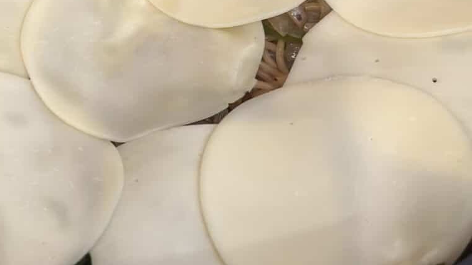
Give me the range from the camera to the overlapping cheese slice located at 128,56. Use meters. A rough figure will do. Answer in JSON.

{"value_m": 0.43}

